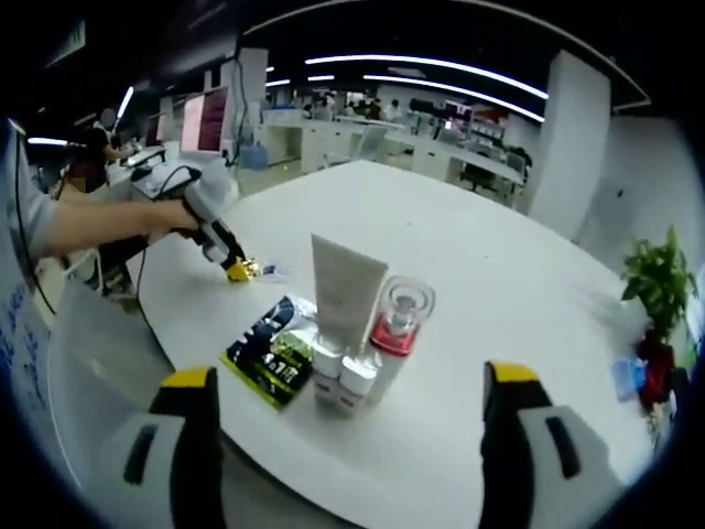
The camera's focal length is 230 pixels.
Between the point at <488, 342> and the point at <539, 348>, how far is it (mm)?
123 millimetres

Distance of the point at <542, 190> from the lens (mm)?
1749 millimetres

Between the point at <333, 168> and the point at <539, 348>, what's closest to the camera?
the point at <539, 348>

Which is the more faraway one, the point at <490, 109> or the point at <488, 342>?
the point at <490, 109>

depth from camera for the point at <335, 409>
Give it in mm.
229 millimetres

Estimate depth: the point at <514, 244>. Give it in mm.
591 millimetres

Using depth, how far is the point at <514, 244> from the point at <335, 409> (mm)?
684 millimetres

